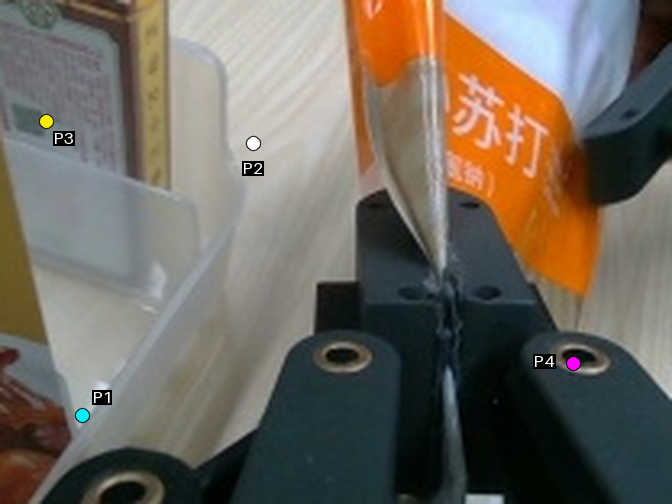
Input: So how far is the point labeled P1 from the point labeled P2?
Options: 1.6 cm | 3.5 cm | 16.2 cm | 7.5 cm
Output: 16.2 cm
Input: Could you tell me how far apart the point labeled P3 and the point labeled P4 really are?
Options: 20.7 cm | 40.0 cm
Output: 20.7 cm
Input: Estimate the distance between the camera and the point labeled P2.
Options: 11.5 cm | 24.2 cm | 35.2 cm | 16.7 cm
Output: 35.2 cm
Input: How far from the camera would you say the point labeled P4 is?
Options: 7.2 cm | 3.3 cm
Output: 7.2 cm
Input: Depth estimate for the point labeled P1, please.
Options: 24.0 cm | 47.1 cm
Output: 24.0 cm
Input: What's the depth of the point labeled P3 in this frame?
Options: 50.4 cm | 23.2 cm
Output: 23.2 cm
